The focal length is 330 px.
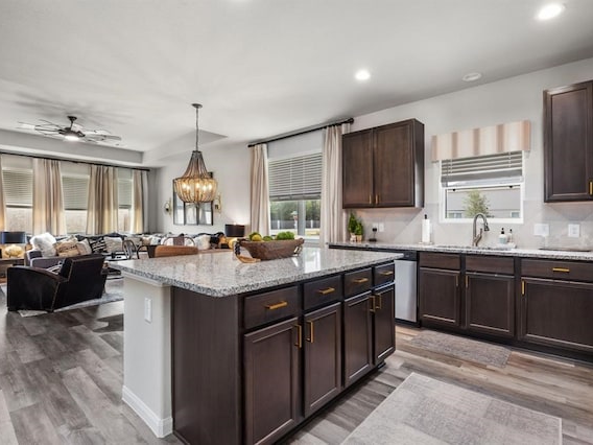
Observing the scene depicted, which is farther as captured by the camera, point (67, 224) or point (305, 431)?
point (67, 224)

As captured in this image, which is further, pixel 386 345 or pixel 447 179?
pixel 447 179

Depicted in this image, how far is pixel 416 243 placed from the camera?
4.26 m

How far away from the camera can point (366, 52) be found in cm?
308

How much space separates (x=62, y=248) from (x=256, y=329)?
6411 mm

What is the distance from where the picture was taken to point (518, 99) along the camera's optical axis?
3501 millimetres

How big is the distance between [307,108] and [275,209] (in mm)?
2265

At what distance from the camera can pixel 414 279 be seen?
3.72 metres

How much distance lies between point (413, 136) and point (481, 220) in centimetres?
127

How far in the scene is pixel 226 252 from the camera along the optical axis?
334 centimetres

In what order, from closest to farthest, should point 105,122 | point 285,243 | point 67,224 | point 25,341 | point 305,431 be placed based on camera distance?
point 305,431 < point 285,243 < point 25,341 < point 105,122 < point 67,224

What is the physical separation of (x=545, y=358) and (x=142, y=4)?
436cm

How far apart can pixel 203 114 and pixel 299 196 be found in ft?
6.60

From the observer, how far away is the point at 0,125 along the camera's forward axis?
6250 millimetres

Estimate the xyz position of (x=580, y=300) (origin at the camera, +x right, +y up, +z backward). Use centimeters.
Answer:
(241, -66, -272)

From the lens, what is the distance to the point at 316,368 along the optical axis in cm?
199

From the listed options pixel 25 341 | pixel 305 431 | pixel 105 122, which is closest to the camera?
pixel 305 431

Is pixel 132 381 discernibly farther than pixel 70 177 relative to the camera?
No

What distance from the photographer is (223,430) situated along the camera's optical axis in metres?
1.62

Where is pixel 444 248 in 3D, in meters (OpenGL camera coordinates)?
(1.60, -0.28, -3.54)

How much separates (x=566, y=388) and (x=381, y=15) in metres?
3.11

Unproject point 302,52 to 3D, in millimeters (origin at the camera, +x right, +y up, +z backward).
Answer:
(58, 1579, -3110)

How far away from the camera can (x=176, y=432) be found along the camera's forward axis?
1.95 m
